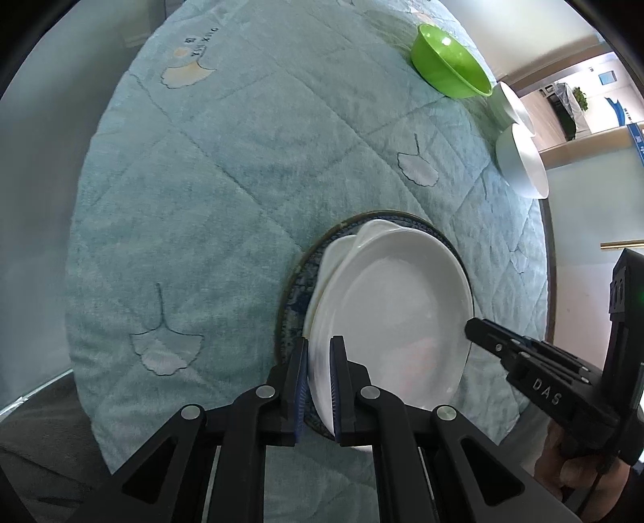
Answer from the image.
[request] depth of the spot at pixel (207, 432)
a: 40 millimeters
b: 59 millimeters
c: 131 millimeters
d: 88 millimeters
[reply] b
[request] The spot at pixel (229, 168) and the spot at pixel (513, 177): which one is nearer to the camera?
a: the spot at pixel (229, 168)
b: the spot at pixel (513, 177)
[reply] a
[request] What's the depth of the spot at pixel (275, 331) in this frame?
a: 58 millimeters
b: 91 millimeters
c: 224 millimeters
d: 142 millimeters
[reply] d
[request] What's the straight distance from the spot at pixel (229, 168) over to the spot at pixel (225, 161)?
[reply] 6 millimeters
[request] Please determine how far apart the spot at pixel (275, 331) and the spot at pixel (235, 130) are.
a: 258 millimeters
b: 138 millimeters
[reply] b
